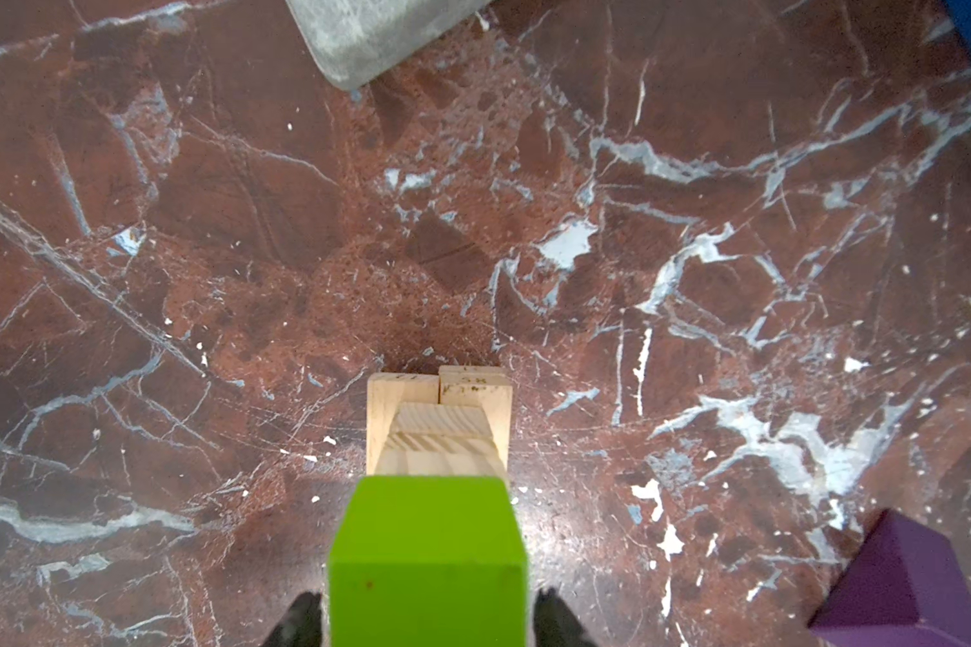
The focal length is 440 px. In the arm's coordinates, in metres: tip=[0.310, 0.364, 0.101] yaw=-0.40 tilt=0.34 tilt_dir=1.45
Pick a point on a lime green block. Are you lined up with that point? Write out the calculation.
Lime green block: pixel (427, 569)
Spot straight below the gripper: (416, 614)
Offset right in the picture ≈ 0.004 m
Offset up in the picture ≈ 0.027 m
Picture right, in the arm's axes = (cos(yaw), sin(yaw)) = (cos(-0.40), sin(-0.40)) = (0.921, -0.389)
Picture up, in the arm's axes = (-sin(yaw), cos(yaw)) = (0.389, 0.921)
Move = offset right · picture right + offset up · picture up = 0.004 · (0.921, -0.389) + 0.027 · (0.389, 0.921) = (0.014, 0.023) m
Target = tip + move = (0.310, 0.364) + (0.014, 0.023) = (0.324, 0.387) m
Length of the move = √(0.014² + 0.023²) = 0.027 m
Lined up (within 0.02 m)? 0.027 ≥ 0.02, so no
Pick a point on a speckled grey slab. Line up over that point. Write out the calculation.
Speckled grey slab: pixel (367, 19)
Spot straight below the gripper: (416, 614)
Offset right in the picture ≈ -0.019 m
Offset up in the picture ≈ 0.140 m
Picture right, in the arm's axes = (cos(yaw), sin(yaw)) = (cos(-0.40), sin(-0.40)) = (0.921, -0.389)
Picture up, in the arm's axes = (-sin(yaw), cos(yaw)) = (0.389, 0.921)
Move = offset right · picture right + offset up · picture up = -0.019 · (0.921, -0.389) + 0.140 · (0.389, 0.921) = (0.037, 0.136) m
Target = tip + move = (0.310, 0.364) + (0.037, 0.136) = (0.347, 0.500) m
Length of the move = √(0.037² + 0.136²) = 0.141 m
Lined up before moving (within 0.02 m)? 0.141 ≥ 0.02, so no
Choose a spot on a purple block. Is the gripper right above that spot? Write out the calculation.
Purple block: pixel (896, 610)
Spot straight below the gripper: (416, 614)
Offset right in the picture ≈ 0.170 m
Offset up in the picture ≈ -0.044 m
Picture right, in the arm's axes = (cos(yaw), sin(yaw)) = (cos(-0.40), sin(-0.40)) = (0.921, -0.389)
Picture up, in the arm's axes = (-sin(yaw), cos(yaw)) = (0.389, 0.921)
Move = offset right · picture right + offset up · picture up = 0.170 · (0.921, -0.389) + (-0.044) · (0.389, 0.921) = (0.139, -0.107) m
Target = tip + move = (0.310, 0.364) + (0.139, -0.107) = (0.449, 0.257) m
Length of the move = √(0.139² + (-0.107)²) = 0.175 m
Lined up (within 0.02 m)? 0.175 ≥ 0.02, so no
